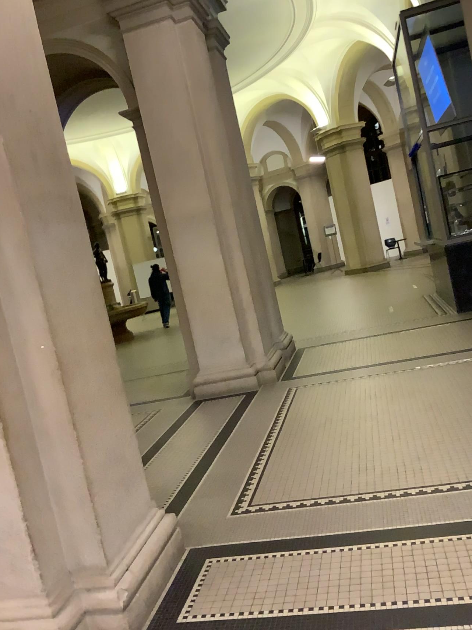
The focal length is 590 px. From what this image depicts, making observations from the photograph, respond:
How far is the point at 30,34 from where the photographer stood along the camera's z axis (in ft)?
8.57

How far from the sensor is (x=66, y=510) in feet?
8.03

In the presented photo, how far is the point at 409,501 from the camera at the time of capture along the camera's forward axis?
3.01m

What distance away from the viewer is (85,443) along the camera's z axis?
2.49m

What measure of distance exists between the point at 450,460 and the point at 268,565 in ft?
4.27

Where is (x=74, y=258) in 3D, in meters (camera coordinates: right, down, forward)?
(-0.74, -0.26, 2.70)

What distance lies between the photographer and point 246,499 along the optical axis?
136 inches

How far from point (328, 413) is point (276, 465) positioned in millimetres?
1014

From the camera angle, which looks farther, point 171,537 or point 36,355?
point 171,537

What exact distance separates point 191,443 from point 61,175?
273cm

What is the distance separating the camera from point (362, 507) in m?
3.06

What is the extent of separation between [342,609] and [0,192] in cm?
209

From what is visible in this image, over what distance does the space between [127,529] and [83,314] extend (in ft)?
3.13

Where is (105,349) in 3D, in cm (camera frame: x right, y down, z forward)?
(-62, 16, 279)

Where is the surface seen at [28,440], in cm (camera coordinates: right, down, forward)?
(-83, 50, 236)

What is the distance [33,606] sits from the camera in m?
2.34

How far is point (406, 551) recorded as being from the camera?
2.57 m

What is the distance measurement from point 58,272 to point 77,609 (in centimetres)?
136

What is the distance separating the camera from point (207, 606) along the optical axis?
2481 millimetres
